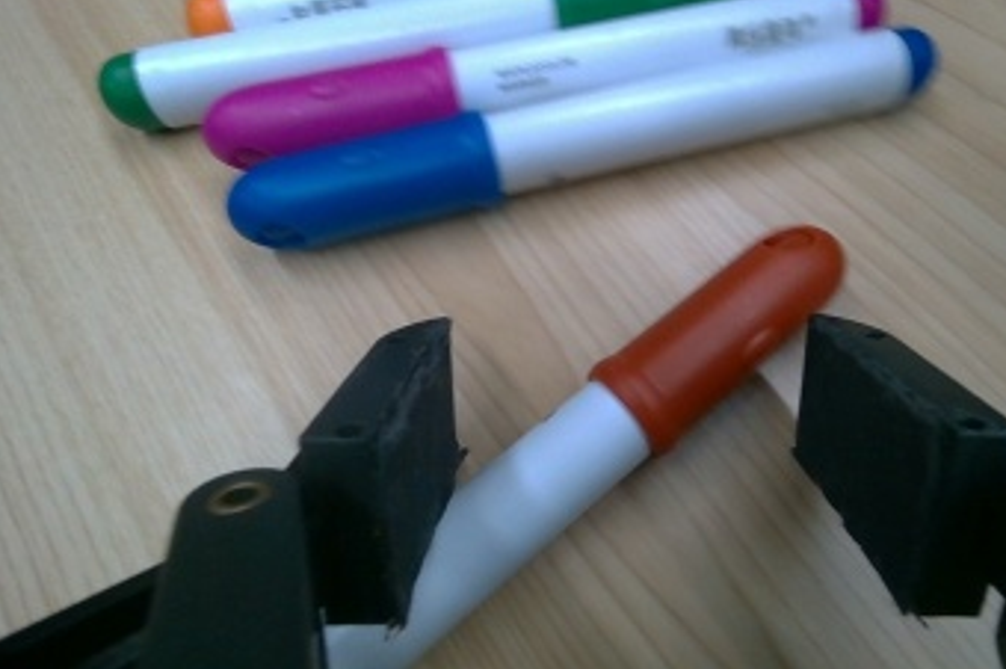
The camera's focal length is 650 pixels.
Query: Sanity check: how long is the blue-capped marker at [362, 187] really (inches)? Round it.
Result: 5
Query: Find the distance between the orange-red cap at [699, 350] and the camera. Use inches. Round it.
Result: 4
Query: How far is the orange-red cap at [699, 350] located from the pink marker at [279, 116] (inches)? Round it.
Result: 3
